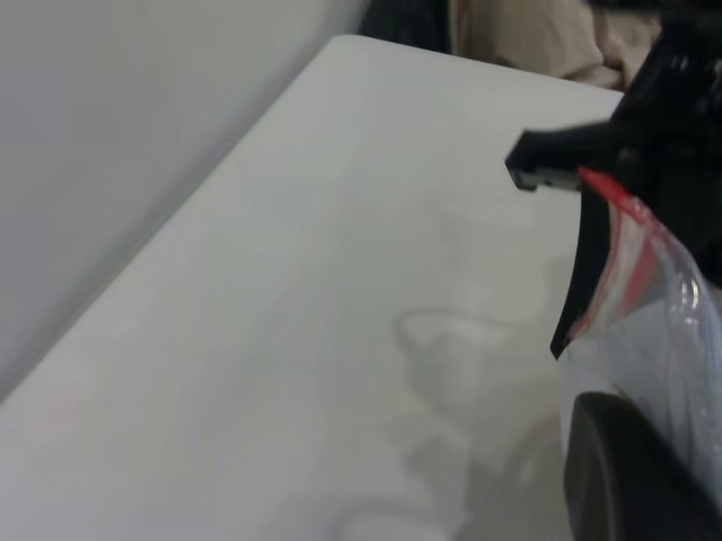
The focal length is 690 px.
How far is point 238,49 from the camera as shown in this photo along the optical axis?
576 mm

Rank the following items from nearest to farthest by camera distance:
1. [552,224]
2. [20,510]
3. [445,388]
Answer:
[20,510] < [445,388] < [552,224]

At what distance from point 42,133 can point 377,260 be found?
21.1 centimetres

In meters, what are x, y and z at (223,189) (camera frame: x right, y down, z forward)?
(-0.106, -0.065, 0.509)

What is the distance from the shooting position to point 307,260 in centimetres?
44.8

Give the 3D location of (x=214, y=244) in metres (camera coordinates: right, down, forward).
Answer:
(-0.101, -0.023, 0.454)

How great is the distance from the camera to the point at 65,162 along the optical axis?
413 mm

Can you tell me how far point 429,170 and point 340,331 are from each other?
217mm

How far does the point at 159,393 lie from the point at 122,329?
57 mm

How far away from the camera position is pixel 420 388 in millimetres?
368

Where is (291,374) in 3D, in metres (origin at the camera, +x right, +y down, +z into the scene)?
(-0.041, 0.051, 0.365)

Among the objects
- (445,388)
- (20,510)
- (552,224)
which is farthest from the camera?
(552,224)

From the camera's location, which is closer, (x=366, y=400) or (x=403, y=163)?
(x=366, y=400)

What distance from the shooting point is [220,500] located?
0.301 metres

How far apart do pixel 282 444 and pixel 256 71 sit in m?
0.394

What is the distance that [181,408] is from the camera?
0.341 metres

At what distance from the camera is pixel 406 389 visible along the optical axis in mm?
366

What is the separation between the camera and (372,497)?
31.1 cm

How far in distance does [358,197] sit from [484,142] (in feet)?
0.527

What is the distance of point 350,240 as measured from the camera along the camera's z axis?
472 millimetres

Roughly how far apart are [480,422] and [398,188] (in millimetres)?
234

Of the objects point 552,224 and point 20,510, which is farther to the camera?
point 552,224

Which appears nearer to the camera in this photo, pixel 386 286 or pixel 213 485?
pixel 213 485
